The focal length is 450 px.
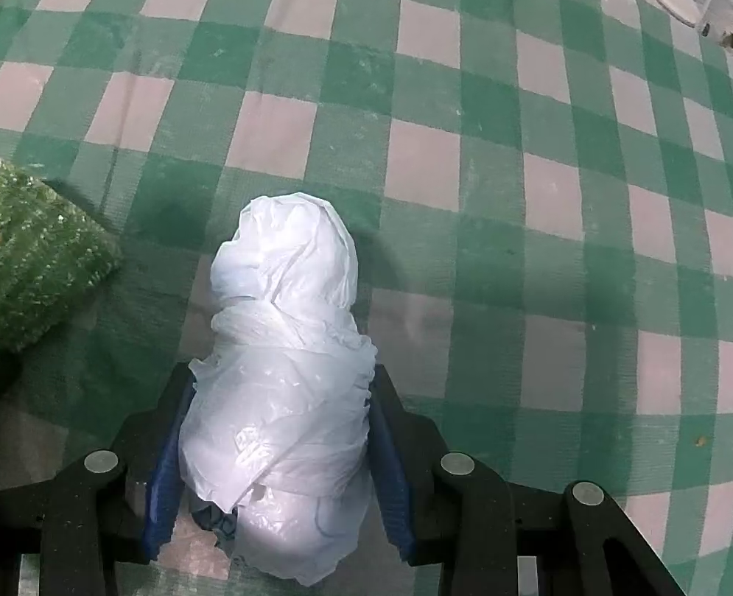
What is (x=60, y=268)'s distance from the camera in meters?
0.118

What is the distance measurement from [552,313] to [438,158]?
0.246 ft

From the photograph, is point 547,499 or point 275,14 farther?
point 275,14

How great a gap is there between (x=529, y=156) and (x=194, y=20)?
15.7 centimetres

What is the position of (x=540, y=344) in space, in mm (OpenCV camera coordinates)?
(66, 18, 163)

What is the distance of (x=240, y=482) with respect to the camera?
8.0 cm

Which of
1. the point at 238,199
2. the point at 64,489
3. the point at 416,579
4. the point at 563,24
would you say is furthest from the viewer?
the point at 563,24

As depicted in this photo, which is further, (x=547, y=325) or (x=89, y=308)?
(x=547, y=325)

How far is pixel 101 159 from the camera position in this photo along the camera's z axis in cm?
14.3

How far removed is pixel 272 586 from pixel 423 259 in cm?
12.1

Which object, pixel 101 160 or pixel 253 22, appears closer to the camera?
pixel 101 160

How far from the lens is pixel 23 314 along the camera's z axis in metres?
0.111

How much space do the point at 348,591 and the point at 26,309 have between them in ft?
0.443

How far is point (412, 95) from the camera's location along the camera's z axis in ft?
0.574

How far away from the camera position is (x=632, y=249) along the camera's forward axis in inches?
7.14

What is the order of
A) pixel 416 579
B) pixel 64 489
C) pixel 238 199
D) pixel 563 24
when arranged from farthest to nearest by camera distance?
pixel 563 24
pixel 238 199
pixel 416 579
pixel 64 489

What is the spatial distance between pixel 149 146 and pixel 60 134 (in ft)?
0.132

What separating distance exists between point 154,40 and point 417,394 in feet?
0.579

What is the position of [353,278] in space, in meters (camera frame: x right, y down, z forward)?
(-0.003, -0.005, 0.108)

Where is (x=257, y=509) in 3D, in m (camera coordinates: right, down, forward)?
(-0.020, 0.042, 0.081)

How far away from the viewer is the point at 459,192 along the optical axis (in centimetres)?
17.2

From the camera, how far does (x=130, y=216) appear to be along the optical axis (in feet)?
0.467

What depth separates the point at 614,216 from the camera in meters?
0.183
